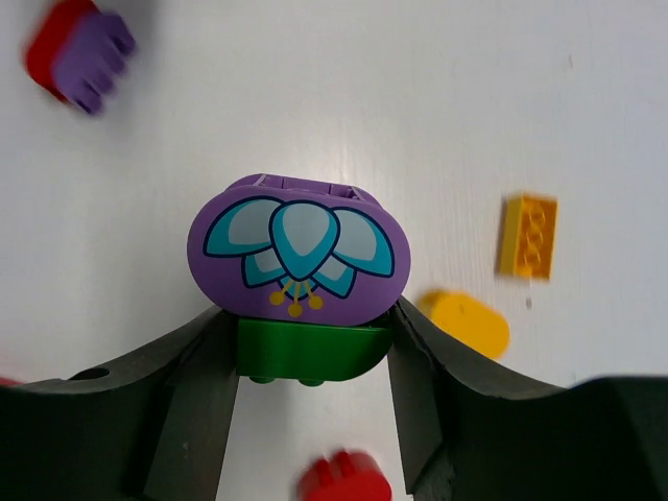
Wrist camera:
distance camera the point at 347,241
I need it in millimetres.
Somewhere near 113 millimetres.
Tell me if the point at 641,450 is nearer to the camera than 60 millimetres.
Yes.
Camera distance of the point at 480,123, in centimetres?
I'd say 32.6 centimetres.
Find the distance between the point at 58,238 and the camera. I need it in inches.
The depth is 10.7 inches.
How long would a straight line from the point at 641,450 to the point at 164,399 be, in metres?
Estimated: 0.074 metres.
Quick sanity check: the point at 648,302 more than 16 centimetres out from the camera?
Yes.
